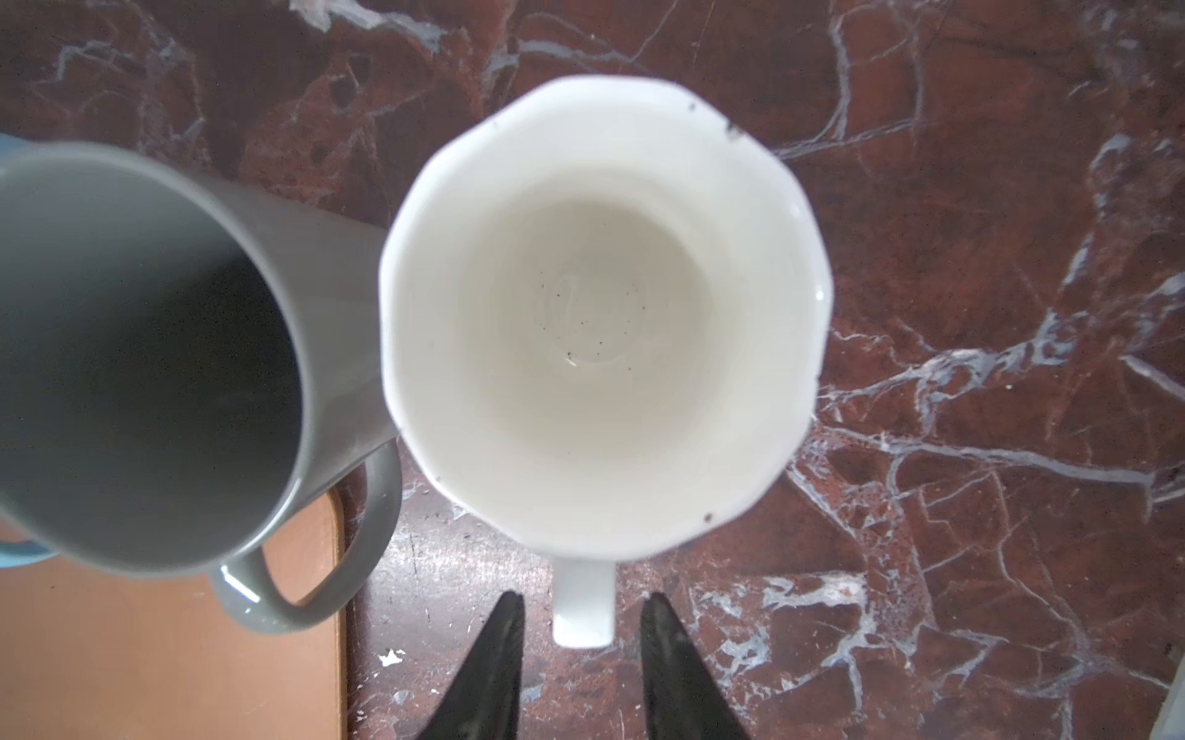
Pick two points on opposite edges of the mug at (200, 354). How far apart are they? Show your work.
Real size ≈ 7.4 cm
Edges: (200, 175), (200, 571)
Size in the image = 571 - 175 = 396 px
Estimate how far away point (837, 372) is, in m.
0.188
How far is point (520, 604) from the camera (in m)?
0.091
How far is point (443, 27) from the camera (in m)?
0.168
